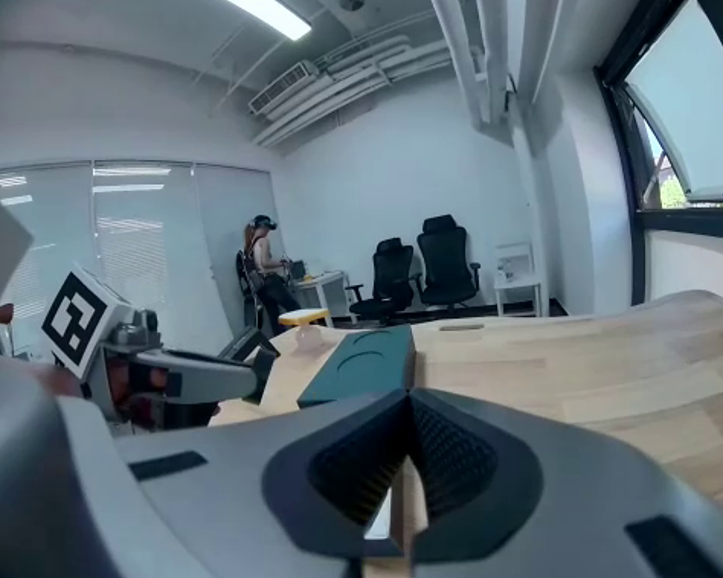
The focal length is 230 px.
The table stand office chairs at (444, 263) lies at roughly 228.2 cm from the camera.
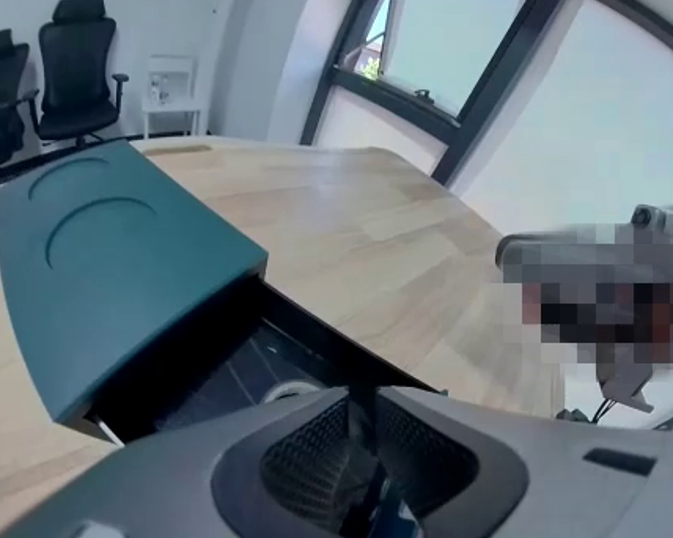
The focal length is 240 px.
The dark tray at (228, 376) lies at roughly 16.2 cm from the camera.
